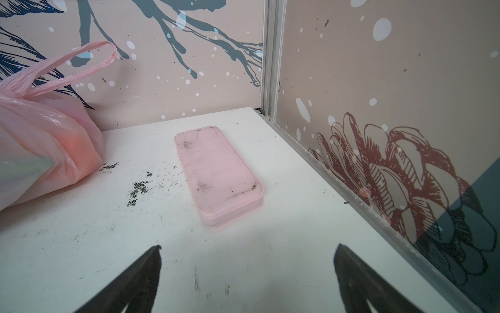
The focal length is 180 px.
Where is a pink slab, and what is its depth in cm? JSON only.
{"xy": [226, 188], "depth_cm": 23.2}
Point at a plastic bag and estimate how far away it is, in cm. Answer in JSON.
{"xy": [51, 137], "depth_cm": 23.1}
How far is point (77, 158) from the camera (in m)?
0.255
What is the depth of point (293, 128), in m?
0.461
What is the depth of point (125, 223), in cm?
22.6
